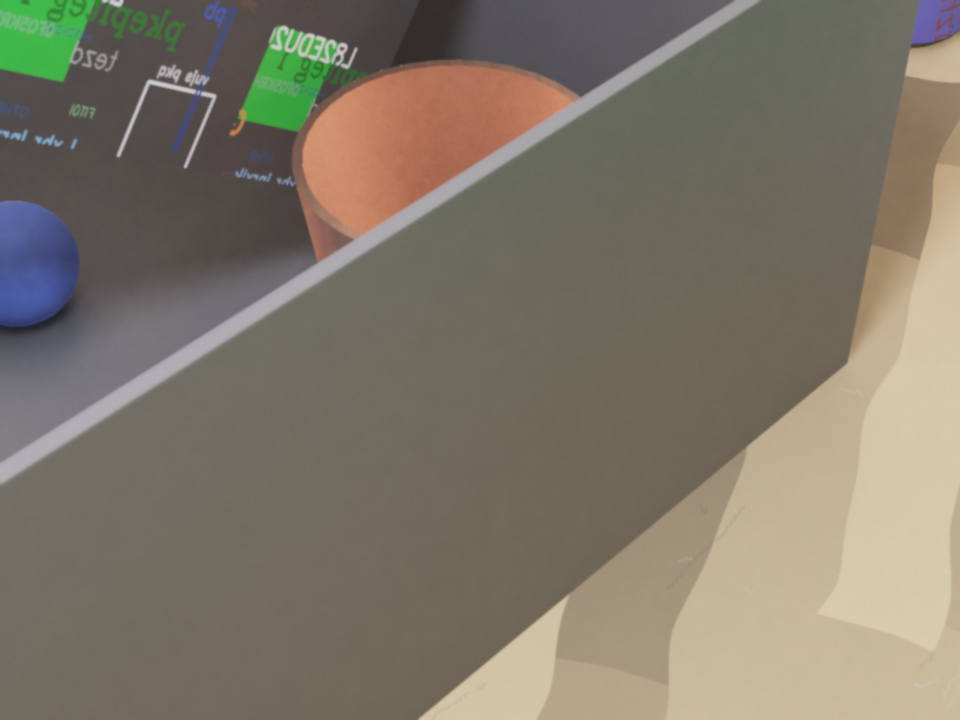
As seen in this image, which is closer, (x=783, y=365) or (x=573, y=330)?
(x=573, y=330)

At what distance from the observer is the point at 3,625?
343 mm

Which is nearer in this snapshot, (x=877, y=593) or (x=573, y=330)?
(x=573, y=330)

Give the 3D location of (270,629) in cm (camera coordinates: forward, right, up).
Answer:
(41.3, -4.7, -6.0)

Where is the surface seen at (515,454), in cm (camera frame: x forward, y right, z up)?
(45.6, 0.9, -2.3)

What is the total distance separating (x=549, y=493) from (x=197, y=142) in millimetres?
140

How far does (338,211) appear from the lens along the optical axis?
547 millimetres

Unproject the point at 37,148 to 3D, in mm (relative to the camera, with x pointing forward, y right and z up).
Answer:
(661, -158, 76)

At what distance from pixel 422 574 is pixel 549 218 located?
9.8cm

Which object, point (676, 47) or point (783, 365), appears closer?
point (676, 47)

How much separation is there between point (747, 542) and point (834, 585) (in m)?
0.03

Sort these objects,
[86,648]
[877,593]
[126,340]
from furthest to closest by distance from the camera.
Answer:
[126,340], [877,593], [86,648]

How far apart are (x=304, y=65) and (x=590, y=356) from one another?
0.14 m

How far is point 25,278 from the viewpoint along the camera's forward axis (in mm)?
569

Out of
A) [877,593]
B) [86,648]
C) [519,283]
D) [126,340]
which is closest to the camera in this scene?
[86,648]

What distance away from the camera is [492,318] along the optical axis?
0.41m

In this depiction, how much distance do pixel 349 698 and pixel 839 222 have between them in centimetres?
19.6

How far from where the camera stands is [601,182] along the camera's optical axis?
0.42m

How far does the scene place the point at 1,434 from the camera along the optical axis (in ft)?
1.84

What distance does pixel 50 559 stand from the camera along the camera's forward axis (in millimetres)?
343

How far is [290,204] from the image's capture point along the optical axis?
0.64 metres

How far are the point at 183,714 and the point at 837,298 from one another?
248 mm

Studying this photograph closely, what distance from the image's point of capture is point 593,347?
45.8 centimetres
